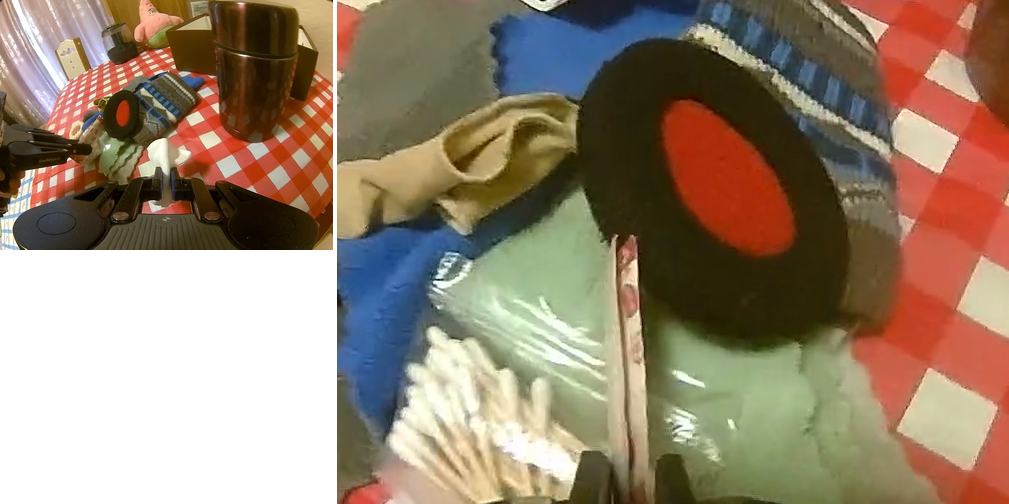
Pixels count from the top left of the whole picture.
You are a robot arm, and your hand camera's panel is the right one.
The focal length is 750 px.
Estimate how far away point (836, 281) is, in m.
0.202
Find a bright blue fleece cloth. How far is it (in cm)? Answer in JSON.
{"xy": [395, 294], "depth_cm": 19.8}
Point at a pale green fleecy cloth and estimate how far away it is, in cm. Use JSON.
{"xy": [758, 413], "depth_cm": 19.0}
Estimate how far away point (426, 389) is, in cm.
18.5
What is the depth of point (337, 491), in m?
0.196
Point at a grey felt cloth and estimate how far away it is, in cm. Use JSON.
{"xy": [415, 73], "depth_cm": 29.9}
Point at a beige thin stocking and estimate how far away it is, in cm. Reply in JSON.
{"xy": [447, 164], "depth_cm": 18.5}
